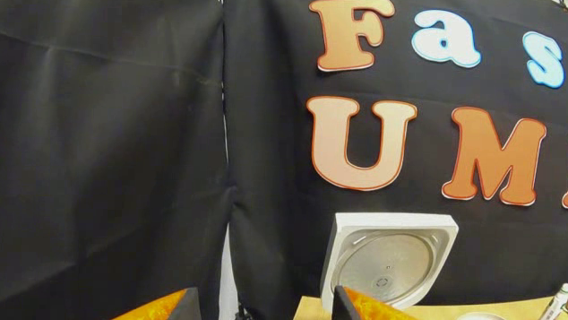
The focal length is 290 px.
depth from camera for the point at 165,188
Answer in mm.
646 millimetres
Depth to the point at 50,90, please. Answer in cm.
32.0 centimetres
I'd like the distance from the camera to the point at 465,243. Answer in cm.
73.8 centimetres
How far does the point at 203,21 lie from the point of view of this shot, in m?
0.803 metres
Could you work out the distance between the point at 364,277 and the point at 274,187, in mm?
550 millimetres
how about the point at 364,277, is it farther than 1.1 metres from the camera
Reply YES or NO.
NO
